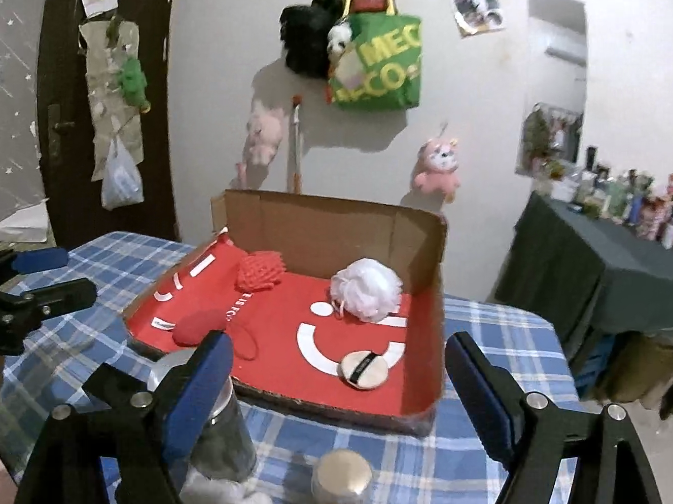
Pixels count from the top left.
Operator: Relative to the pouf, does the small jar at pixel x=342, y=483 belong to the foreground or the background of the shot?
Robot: the foreground
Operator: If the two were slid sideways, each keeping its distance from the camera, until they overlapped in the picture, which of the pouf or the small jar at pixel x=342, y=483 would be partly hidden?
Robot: the pouf
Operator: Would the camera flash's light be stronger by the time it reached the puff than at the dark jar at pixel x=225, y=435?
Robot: no
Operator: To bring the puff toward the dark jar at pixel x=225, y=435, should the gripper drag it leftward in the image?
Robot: yes
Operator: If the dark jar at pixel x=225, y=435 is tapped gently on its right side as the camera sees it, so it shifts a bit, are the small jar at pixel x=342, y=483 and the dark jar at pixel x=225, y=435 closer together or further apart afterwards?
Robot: further apart
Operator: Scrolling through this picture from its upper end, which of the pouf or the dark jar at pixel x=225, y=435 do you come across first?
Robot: the pouf
